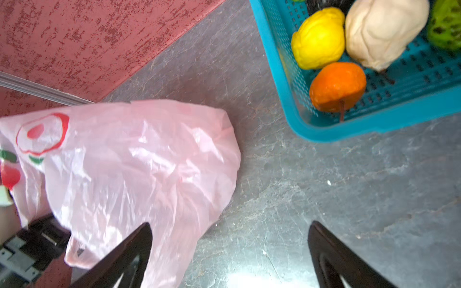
the fruit at 317,41 offset from the gripper tips along pointing direction ... 0.175 m
fingers-to-fruit at 317,41 vertical offset, gripper frame ... up: 0.100 m
the fruit at 317,41 horizontal offset from tool tip ... right: 0.118 m
